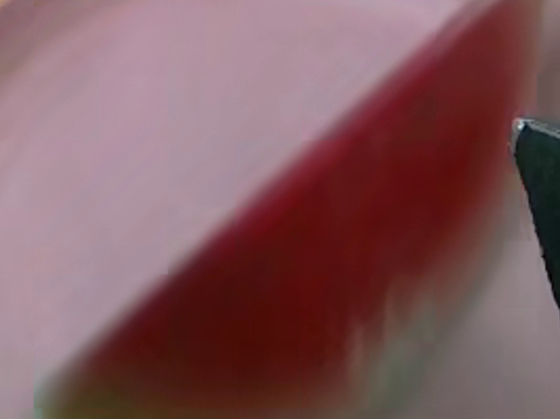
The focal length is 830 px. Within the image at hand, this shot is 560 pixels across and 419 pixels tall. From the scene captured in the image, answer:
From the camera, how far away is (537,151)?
0.342 feet

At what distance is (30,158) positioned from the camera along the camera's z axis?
0.20m

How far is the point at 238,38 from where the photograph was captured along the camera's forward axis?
224 millimetres

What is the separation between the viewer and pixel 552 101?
0.699ft

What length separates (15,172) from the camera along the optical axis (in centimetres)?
20.0

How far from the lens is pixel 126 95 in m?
0.21

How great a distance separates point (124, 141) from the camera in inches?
8.20

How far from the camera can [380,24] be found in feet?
0.74

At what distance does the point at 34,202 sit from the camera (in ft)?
0.65
